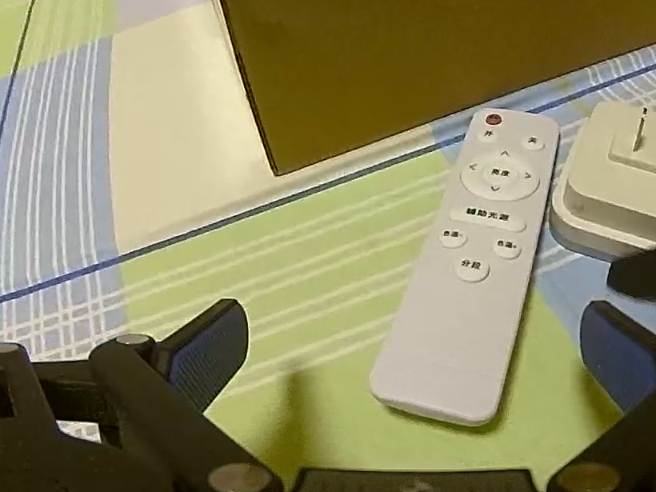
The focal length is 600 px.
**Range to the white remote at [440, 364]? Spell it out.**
seven inches

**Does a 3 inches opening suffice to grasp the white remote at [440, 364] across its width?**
yes

